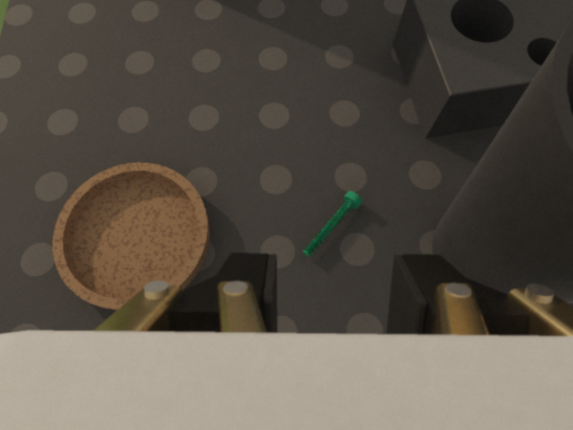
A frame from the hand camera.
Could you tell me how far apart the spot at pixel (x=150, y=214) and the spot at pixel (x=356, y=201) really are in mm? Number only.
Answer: 88
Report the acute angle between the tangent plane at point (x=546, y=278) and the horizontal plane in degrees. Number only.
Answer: 85
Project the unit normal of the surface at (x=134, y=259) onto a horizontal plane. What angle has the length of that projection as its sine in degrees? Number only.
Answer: 0
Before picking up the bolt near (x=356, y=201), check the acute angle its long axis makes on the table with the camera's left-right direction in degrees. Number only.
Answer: 50
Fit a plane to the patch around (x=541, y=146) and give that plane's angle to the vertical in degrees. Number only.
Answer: 5
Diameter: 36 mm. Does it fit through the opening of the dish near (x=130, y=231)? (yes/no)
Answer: Yes.
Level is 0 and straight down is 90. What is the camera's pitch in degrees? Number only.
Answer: 70
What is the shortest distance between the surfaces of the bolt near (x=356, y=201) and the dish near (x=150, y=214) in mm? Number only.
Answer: 39
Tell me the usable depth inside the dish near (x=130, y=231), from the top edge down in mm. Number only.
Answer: 7
